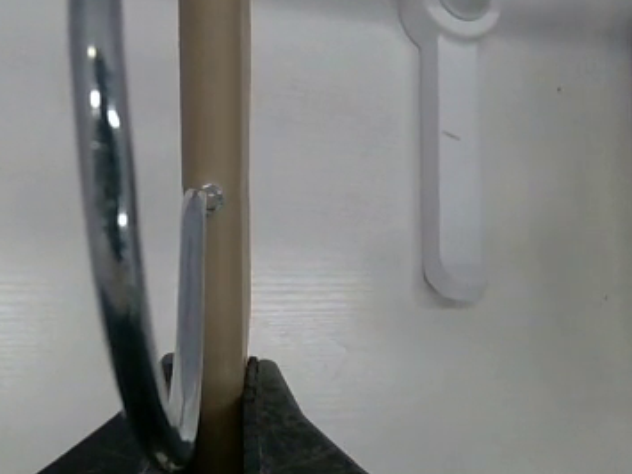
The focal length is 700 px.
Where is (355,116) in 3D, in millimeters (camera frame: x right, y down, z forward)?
(22, -71, 428)

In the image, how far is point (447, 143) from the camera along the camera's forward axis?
0.428 m

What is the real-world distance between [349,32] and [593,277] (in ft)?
0.734

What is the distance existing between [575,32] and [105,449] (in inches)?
19.53

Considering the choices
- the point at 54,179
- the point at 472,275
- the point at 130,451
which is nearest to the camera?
the point at 130,451

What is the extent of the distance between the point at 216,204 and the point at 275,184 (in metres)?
0.292

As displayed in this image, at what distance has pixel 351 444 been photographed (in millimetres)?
386

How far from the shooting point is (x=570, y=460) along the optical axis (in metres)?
0.441

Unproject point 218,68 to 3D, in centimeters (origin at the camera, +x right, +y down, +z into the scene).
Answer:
(-1.5, -2.5, 10.6)

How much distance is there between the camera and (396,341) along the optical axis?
0.409m

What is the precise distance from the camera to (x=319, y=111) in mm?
419

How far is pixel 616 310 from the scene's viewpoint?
0.477 m

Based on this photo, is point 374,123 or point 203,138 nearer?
point 203,138

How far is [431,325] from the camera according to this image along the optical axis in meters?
0.421

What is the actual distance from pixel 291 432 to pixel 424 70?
376 millimetres

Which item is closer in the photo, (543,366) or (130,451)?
(130,451)

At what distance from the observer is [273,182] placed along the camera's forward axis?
1.308ft
